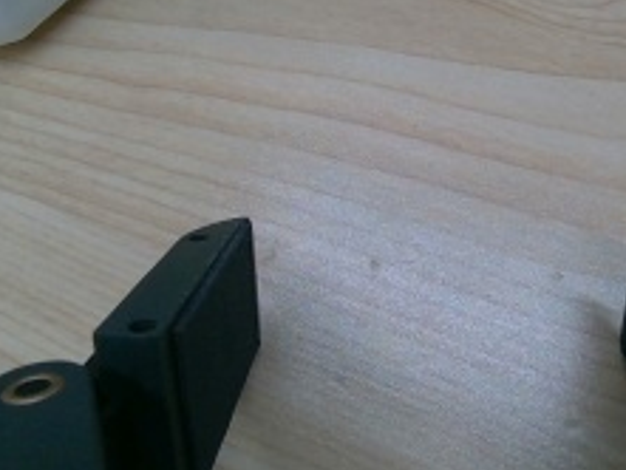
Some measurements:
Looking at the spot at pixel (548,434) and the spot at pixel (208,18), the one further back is the spot at pixel (208,18).
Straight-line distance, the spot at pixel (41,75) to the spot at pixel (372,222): three inches.
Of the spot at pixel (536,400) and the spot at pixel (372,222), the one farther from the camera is the spot at pixel (372,222).
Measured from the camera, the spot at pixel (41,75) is six inches away.
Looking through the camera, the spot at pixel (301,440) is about four inches away.
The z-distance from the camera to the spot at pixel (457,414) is four inches.
